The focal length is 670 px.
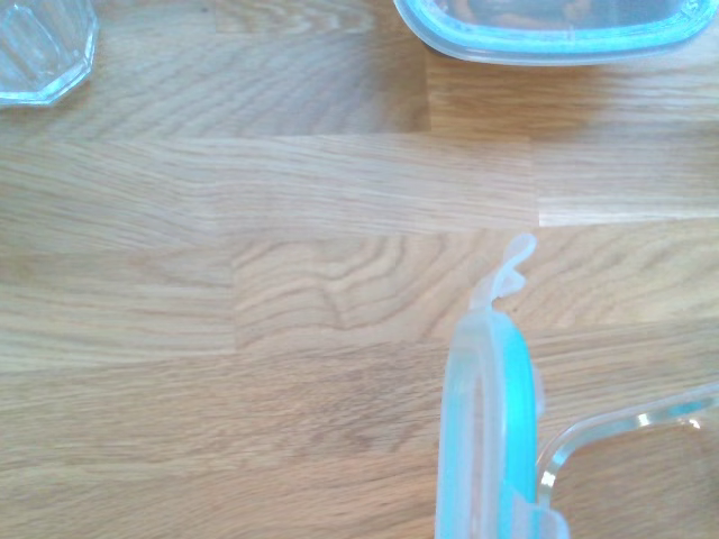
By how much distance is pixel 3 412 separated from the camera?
0.290 metres

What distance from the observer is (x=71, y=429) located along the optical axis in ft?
0.962

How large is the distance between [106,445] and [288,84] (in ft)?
0.607

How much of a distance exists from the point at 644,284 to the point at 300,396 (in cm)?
17.9

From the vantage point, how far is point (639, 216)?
344 millimetres

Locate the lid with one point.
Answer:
(485, 427)

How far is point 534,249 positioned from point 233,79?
0.168 metres

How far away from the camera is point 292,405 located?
307 millimetres

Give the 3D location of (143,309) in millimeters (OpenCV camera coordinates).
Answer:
(-101, 16, 304)

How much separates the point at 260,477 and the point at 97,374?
3.34 inches

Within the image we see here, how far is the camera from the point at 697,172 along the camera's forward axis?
0.351 m

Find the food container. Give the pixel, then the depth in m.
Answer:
[629,450], 0.325 m

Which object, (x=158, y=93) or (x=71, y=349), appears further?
(x=158, y=93)

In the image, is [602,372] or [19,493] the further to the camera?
[602,372]

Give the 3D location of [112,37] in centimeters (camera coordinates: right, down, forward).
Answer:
(-12.0, -11.1, 31.8)

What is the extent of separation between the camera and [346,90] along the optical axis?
0.331 m

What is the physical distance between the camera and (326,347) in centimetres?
31.3

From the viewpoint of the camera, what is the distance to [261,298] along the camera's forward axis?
1.022 feet
